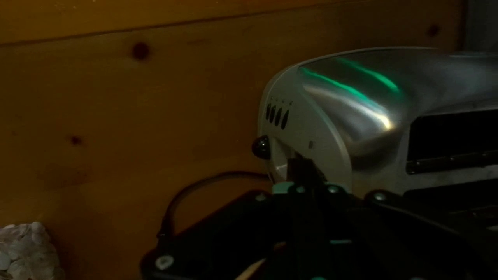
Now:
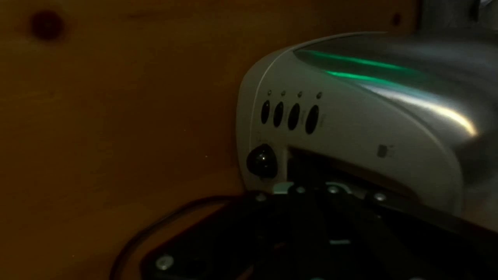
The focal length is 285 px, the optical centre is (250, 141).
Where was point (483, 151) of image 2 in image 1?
[371, 151]
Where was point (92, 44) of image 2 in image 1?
[165, 61]
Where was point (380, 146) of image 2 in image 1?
[310, 142]
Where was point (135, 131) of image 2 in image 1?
[188, 117]
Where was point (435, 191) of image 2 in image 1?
[333, 174]
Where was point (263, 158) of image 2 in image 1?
[263, 144]
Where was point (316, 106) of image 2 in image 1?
[288, 111]
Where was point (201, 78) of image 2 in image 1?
[235, 83]
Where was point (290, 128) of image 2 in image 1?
[275, 124]
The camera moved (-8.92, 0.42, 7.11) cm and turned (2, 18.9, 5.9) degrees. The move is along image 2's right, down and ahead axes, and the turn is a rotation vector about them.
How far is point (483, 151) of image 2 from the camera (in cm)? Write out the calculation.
Match in image 1: (371, 151)
Lens distortion: small
Without the rotation = (371, 151) rotated by (-2, -18.9, -5.9) degrees = (272, 153)
Disparity in x = 272 - 483 = -211 px
Pixels from centre = 272 - 250 = 22 px
Depth = (focal length · move right - pixels from centre · move ahead) / disparity = (285 · (-8.92) - 22 · 7.11) / (-211) = (-2542.2 - 156.42) / (-211) = -2698.62 / (-211) = 12.8 cm
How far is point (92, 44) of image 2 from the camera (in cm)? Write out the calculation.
Match in image 1: (165, 61)
Lens distortion: small
Without the rotation = (165, 61) rotated by (-2, -18.9, -5.9) degrees = (39, 74)
Disparity in x = 39 - 92 = -53 px
Pixels from centre = 39 - 250 = -211 px
Depth = (focal length · move right - pixels from centre · move ahead) / disparity = (285 · (-8.92) - (-211) · 7.11) / (-53) = (-2542.2 - (-1500.21)) / (-53) = -1041.99 / (-53) = 19.7 cm
